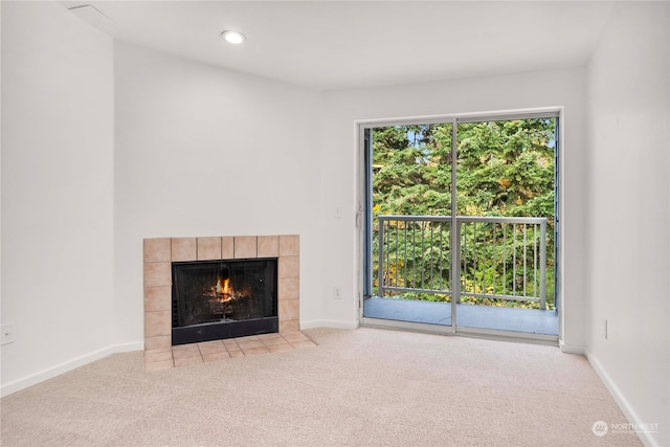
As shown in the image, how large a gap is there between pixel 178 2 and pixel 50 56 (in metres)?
0.86

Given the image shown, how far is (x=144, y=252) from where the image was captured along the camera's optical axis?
2982 mm

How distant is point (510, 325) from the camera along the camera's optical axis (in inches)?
146

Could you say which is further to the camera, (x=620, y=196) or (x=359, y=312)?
(x=359, y=312)

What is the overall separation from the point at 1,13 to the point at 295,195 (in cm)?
216

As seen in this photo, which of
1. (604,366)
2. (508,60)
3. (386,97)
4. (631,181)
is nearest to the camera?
(631,181)

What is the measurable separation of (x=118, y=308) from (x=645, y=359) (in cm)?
306

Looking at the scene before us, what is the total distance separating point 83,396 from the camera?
86.6 inches

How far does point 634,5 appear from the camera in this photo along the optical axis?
1.90 meters

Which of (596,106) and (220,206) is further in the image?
(220,206)

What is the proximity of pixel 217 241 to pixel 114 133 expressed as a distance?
40.9 inches

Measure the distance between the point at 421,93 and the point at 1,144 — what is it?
2.85m

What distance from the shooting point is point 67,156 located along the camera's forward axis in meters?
2.53

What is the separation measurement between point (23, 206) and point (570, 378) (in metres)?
3.32

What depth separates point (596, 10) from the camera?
2229 millimetres

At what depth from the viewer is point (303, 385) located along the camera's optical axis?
237cm

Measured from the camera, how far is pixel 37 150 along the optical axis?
2.33 metres

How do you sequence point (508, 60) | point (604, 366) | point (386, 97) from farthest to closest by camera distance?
point (386, 97)
point (508, 60)
point (604, 366)

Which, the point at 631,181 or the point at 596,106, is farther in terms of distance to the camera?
the point at 596,106

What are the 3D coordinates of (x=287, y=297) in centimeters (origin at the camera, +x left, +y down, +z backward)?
(40, 63, -349)

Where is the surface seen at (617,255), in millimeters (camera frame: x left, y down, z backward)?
(-1486, 171, -2176)

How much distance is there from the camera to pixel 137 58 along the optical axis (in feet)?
9.61

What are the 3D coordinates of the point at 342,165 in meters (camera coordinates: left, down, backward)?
(-0.07, -0.51, -3.63)
